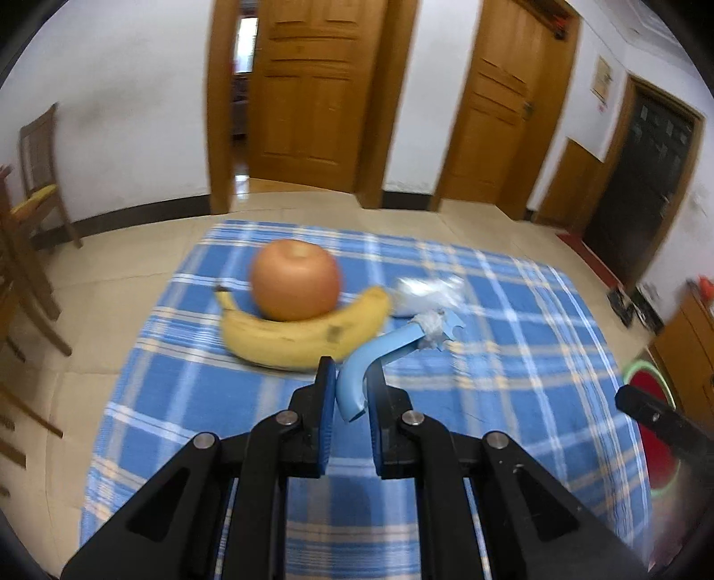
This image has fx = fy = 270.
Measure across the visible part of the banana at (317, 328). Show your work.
Physical span ≈ 12.0 cm
Opposite edges: (221, 328), (380, 328)
Span in the image = 380 - 221 = 159 px
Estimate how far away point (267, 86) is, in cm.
128.3
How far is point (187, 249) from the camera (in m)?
1.13
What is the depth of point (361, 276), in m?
0.28
